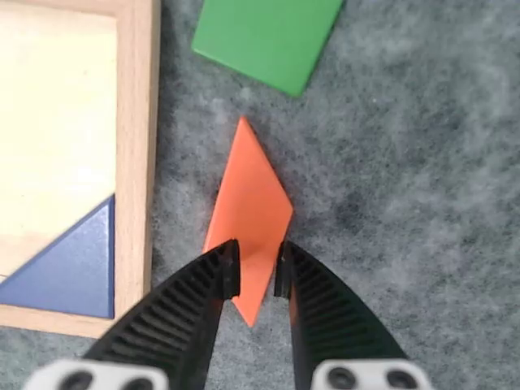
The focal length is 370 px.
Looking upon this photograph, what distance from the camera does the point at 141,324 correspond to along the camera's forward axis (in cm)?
8.9

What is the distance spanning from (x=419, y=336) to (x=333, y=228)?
0.198ft

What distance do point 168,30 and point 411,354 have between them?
15.4 cm

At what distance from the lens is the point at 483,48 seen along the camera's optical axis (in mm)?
114

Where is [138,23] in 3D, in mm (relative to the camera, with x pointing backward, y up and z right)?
(-108, 49, -34)

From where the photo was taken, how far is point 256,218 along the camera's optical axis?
0.420ft

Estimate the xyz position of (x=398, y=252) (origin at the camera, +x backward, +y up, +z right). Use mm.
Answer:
(-138, -23, 53)

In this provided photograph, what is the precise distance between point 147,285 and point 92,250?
24mm

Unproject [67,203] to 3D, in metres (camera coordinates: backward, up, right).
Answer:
(-0.132, -0.004, -0.068)

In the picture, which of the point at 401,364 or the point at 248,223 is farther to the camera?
the point at 248,223

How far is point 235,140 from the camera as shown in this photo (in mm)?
120

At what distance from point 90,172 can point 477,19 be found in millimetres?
134

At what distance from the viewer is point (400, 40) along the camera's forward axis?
114 mm

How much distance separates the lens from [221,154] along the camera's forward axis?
128 millimetres

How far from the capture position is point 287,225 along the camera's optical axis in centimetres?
12.8

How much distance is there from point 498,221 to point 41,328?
0.573 feet

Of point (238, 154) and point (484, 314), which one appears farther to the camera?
point (484, 314)

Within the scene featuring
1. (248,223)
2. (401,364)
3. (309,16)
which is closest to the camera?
(401,364)

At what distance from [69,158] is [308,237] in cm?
8.9

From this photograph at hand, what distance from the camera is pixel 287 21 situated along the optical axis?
0.108 m

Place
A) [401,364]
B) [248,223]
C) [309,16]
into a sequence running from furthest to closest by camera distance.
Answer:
[248,223] → [309,16] → [401,364]

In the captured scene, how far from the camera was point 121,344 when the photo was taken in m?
0.083

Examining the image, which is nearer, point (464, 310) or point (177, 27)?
point (177, 27)
